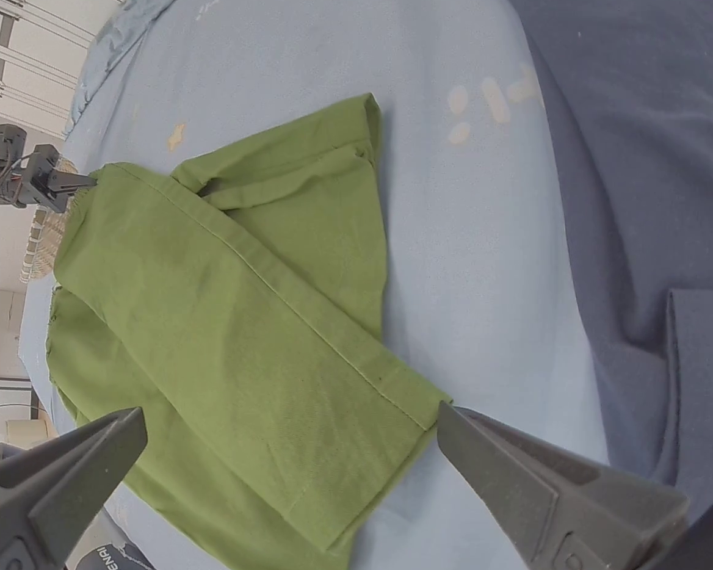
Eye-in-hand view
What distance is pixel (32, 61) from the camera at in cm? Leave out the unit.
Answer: 84.2
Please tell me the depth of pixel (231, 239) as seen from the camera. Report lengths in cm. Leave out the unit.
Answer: 17.0
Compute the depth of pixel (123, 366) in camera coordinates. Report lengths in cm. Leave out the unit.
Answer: 22.6
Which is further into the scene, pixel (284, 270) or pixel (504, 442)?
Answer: pixel (284, 270)
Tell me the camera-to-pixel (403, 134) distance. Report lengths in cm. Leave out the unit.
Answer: 14.6
